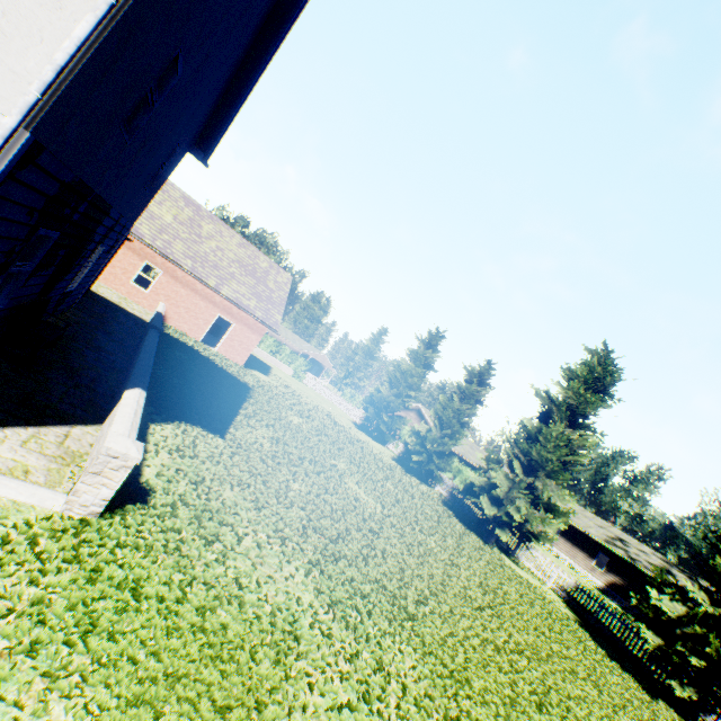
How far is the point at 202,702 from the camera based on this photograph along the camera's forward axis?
3.40 metres

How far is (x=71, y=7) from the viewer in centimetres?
345

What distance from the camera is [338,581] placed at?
6840 millimetres

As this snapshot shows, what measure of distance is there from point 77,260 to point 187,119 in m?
4.44

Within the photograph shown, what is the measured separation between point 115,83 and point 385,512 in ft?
44.3

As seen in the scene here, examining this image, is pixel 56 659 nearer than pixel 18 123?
Yes

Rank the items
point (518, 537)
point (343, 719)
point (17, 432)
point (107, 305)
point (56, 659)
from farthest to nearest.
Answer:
point (518, 537), point (107, 305), point (17, 432), point (343, 719), point (56, 659)

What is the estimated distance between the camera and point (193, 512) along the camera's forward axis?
5.92 metres

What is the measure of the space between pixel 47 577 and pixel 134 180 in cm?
825

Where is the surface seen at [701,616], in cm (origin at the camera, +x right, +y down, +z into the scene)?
(1249, 939, 1321)

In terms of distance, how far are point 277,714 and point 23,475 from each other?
4.09 metres

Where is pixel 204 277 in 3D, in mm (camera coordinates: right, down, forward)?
(-9725, -5161, 22469)

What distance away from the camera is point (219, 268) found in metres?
23.9

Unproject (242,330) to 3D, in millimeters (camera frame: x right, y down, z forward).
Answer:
(-7929, -2011, 24281)

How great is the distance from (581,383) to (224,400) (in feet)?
64.1

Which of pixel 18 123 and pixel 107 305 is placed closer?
pixel 18 123

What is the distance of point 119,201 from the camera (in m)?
8.41

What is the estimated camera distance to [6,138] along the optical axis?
11.1 ft

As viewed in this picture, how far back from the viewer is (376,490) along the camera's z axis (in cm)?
1561

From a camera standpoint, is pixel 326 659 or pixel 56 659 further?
pixel 326 659

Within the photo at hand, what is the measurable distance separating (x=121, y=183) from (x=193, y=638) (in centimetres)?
825

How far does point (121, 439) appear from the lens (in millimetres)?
4555

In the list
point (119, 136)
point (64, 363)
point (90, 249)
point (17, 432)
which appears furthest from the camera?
point (90, 249)
